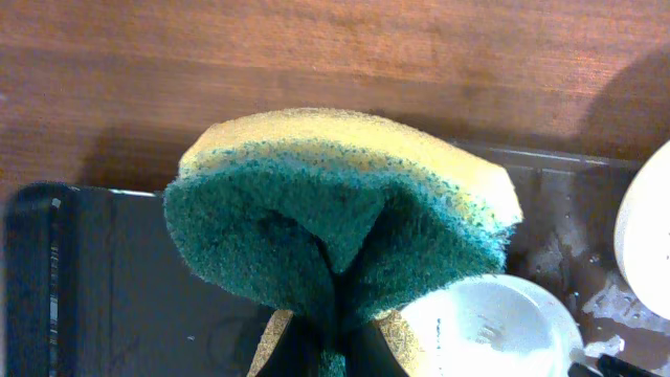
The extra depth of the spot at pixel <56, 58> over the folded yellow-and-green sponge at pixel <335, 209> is 174 mm.
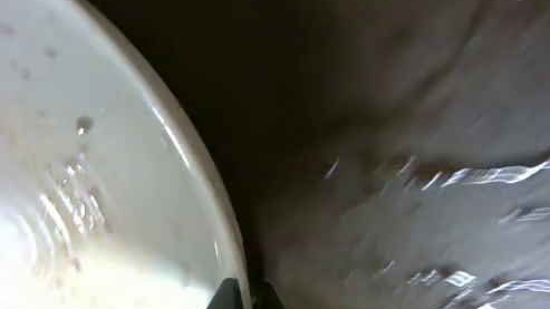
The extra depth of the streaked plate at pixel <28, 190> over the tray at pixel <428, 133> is 32 mm.
